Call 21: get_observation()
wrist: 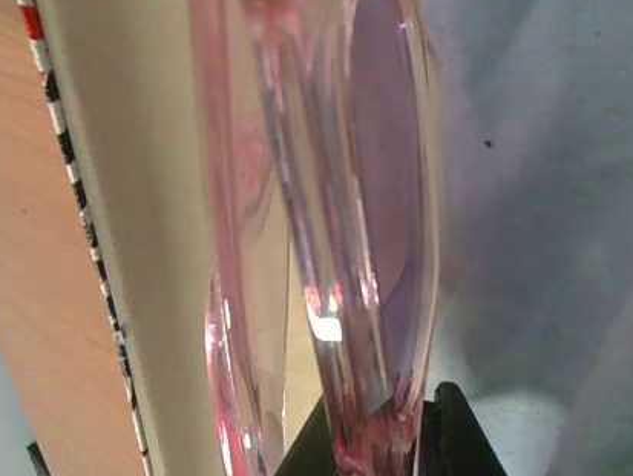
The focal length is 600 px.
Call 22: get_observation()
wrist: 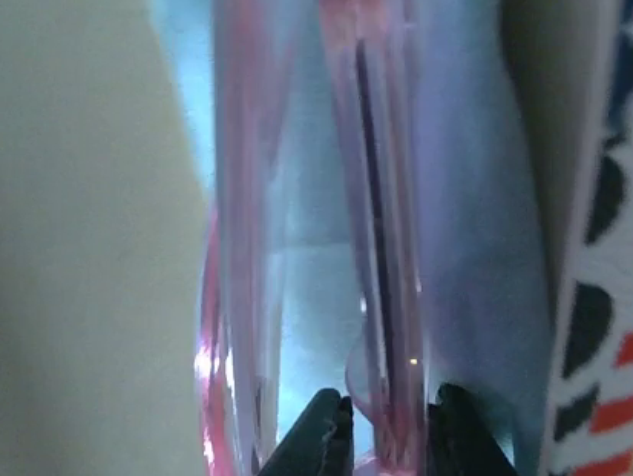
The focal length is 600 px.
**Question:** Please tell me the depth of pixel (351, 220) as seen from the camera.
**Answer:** about 0.096 m

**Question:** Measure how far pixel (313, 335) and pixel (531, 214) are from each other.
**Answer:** about 0.045 m

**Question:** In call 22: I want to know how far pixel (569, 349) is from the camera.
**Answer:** about 0.084 m

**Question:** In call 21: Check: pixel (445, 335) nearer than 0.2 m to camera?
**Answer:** yes

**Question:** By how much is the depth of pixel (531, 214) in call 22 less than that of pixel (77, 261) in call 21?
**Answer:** 0.207 m

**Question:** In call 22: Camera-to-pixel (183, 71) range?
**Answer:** about 0.112 m

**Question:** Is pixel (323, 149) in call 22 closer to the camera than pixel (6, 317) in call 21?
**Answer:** yes

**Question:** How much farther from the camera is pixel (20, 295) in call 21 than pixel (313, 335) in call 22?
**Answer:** 0.317 m

